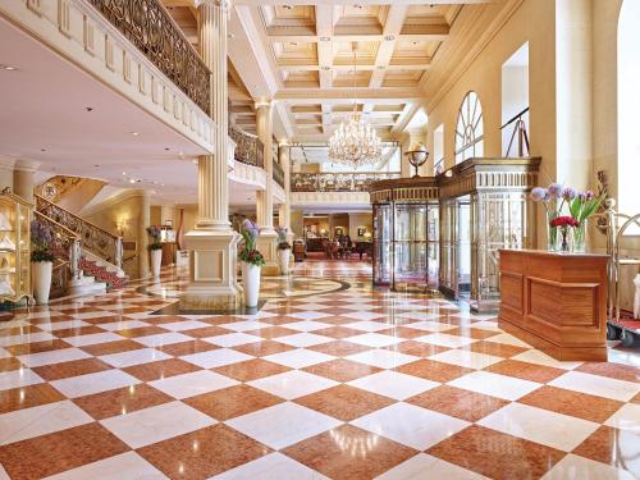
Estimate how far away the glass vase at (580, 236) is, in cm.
466.0
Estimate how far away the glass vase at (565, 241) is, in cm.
459.8
